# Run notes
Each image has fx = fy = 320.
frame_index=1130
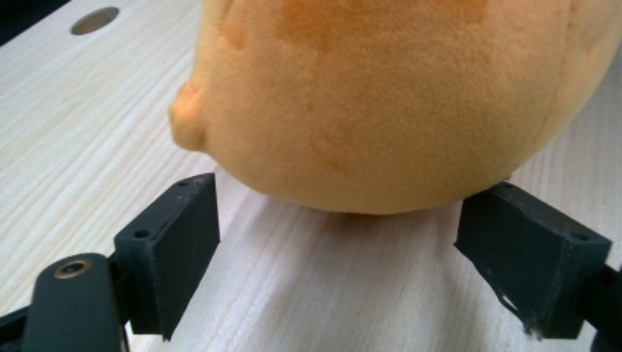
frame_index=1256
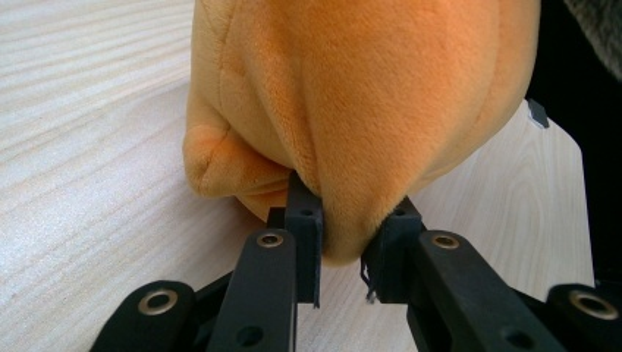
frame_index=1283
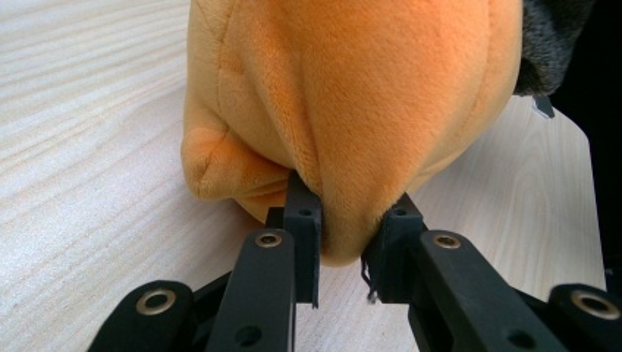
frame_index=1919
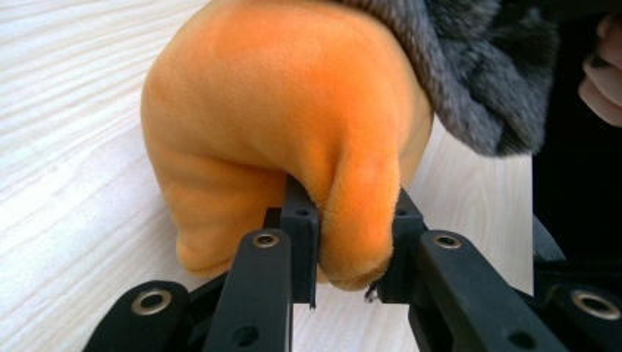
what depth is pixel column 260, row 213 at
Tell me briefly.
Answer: The depth of pixel column 260, row 213 is 0.108 m.
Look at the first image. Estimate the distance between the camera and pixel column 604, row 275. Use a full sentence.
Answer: Looking through the camera, pixel column 604, row 275 is about 0.061 m away.
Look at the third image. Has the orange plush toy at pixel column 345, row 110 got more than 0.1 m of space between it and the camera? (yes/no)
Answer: no
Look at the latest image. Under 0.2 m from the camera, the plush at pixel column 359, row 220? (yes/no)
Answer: yes
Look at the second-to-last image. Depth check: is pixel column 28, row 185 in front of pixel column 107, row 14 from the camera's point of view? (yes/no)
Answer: yes
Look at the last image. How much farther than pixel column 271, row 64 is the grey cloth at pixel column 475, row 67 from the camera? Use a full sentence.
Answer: Relative to the camera, the grey cloth at pixel column 475, row 67 is deeper than pixel column 271, row 64 by 0.047 m.
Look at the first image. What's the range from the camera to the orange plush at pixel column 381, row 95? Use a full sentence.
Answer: The distance from the camera to the orange plush at pixel column 381, row 95 is 0.064 m.
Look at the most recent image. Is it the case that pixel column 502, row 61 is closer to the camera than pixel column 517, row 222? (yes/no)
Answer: yes
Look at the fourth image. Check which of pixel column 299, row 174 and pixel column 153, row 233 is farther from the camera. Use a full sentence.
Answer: Between pixel column 299, row 174 and pixel column 153, row 233, the object deeper in the scene is pixel column 153, row 233.
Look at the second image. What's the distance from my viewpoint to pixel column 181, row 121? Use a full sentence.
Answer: Seen from the camera, pixel column 181, row 121 lies at a depth of 0.154 m.
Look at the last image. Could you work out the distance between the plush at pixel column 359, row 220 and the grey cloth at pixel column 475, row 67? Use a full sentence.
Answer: From the plush at pixel column 359, row 220 to the grey cloth at pixel column 475, row 67 it is 0.087 m.
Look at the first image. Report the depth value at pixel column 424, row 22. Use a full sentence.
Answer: Judging by eye, pixel column 424, row 22 is 0.052 m from the camera.
